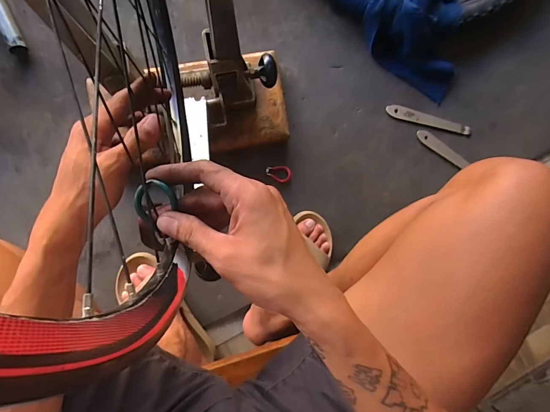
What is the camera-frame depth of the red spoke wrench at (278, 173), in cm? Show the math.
Edges: (265, 173), (292, 173)
True size across the line of sight ~ 5.7 cm
Size in the image = 292 - 265 = 27 px
Focal length ~ 340 px
Distance from the camera = focal length * true size / size in the image = 340 * 5.7 / 27 = 71.8 cm
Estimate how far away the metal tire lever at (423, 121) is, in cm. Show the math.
Edges: (385, 108), (471, 132)
True size across the line of sight ~ 19.9 cm
Size in the image = sqrt((471 - 385)**2 + (132 - 108)**2) = 89 px
Distance from the camera = focal length * true size / size in the image = 340 * 19.9 / 89 = 76.0 cm
